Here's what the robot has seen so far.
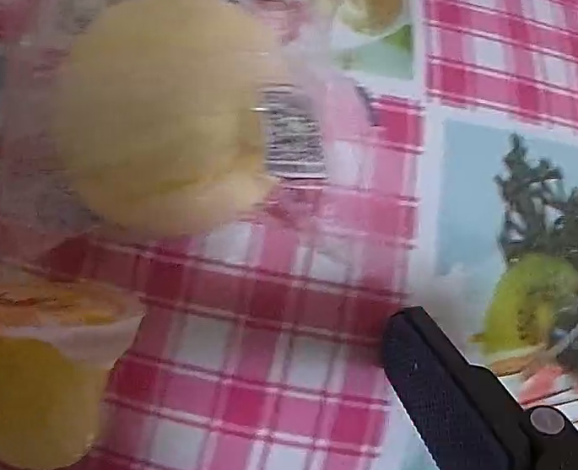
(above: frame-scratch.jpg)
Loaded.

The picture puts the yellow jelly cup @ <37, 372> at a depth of 9.5cm.
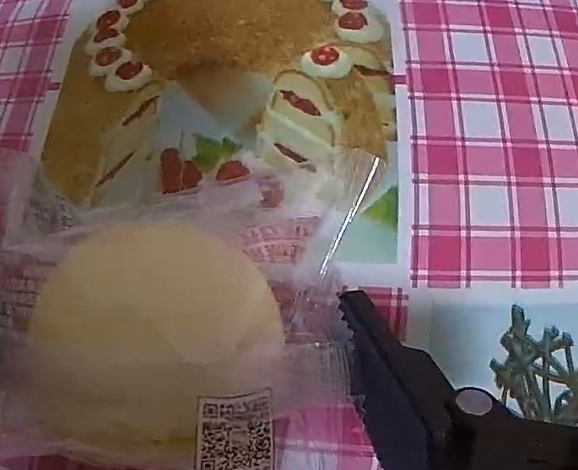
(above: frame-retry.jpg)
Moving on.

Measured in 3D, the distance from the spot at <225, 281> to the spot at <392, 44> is 9.8cm.
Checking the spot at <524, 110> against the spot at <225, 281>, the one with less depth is the spot at <225, 281>.
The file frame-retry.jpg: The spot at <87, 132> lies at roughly 15.8cm from the camera.
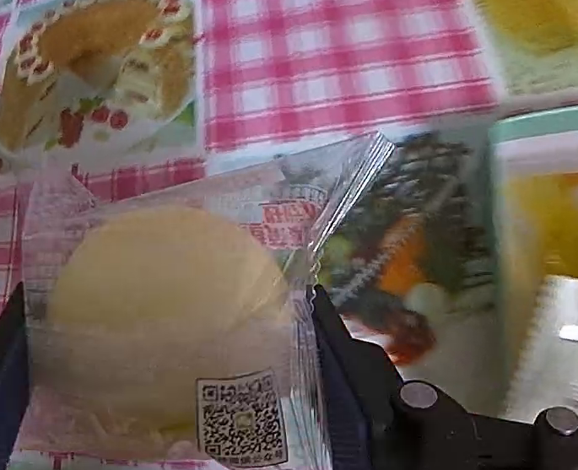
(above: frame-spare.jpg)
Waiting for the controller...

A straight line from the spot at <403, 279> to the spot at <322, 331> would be 9.0cm long.
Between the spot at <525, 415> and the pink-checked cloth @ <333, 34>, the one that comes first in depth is the spot at <525, 415>.
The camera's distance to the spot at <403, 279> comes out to 18.5cm.
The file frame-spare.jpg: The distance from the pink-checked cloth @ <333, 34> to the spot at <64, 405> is 18.5cm.
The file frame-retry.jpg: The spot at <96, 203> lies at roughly 14.9cm from the camera.
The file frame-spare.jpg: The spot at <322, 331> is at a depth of 10.3cm.
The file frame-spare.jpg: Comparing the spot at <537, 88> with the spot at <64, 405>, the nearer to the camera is the spot at <64, 405>.
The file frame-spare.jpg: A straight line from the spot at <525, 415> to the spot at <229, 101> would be 16.8cm long.
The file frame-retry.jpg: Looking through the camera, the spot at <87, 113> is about 16.0cm away.
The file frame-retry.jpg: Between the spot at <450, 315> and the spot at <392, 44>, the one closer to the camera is the spot at <450, 315>.
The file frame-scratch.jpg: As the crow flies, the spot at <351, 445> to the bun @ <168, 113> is 8.8cm.
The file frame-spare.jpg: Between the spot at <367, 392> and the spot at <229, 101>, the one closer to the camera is the spot at <367, 392>.
